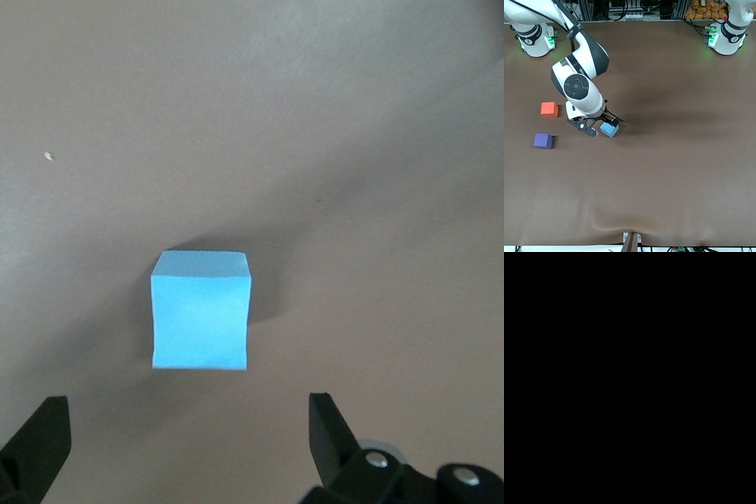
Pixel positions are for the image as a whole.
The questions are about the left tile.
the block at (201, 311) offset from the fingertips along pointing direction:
5.4 centimetres
